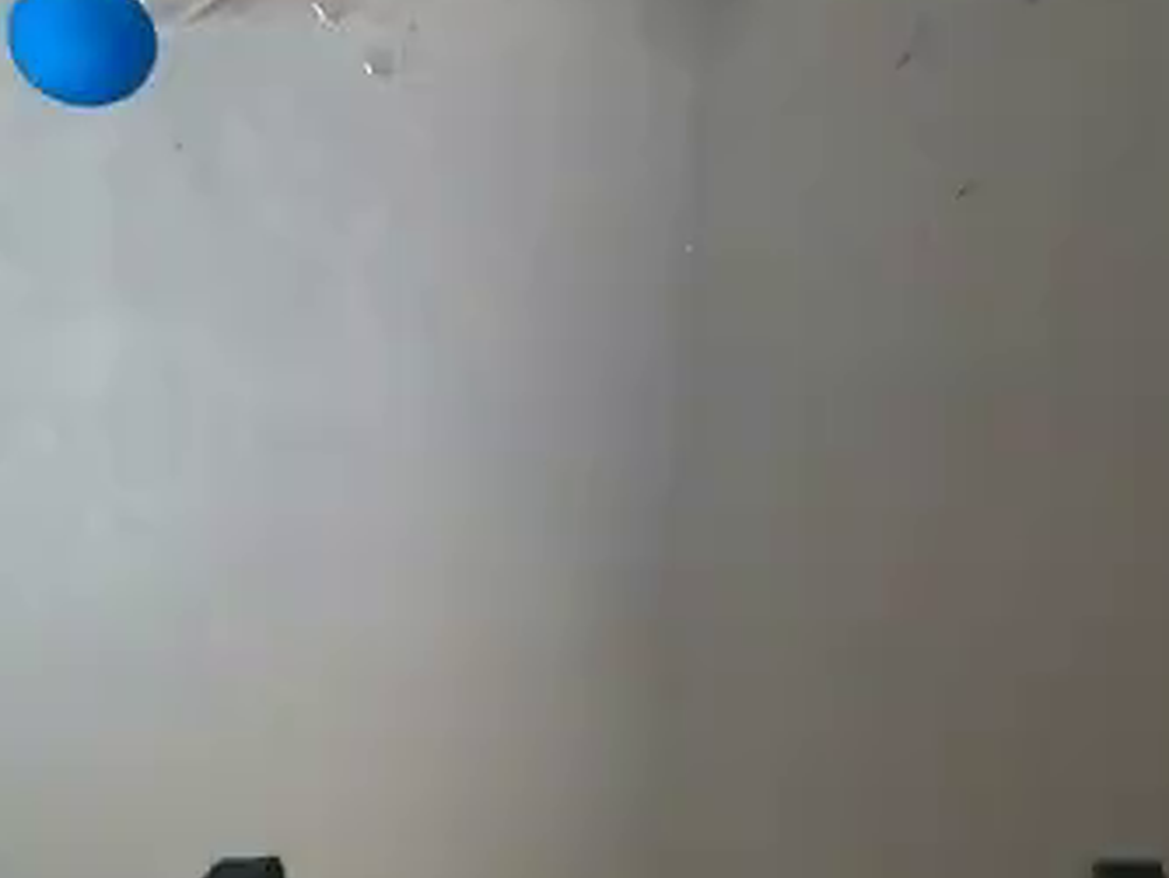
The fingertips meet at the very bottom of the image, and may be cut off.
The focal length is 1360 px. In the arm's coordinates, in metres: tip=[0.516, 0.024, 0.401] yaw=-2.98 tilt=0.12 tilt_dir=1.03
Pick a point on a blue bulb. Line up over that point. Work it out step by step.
Blue bulb: at (82, 36)
Going straight down, the gripper lands at: (832, 333)
Error right in the picture ≈ -0.179 m
Error up in the picture ≈ 0.107 m
Picture right, in the arm's axes = (cos(yaw), sin(yaw)) = (cos(-2.98), sin(-2.98)) = (-0.987, -0.161)
Picture up, in the arm's axes = (-sin(yaw), cos(yaw)) = (0.161, -0.987)
Move = error right × picture right + error up × picture up = -0.179 × (-0.987, -0.161) + 0.107 × (0.161, -0.987) = (0.194, -0.077) m
Goal = tip + move = (0.516, 0.024) + (0.194, -0.077) = (0.710, -0.053) m
Distance to move = √(0.194² + (-0.077)²) = 0.209 m
Lined up to begin with (within 0.02 m)? 0.209 ≥ 0.02, so no
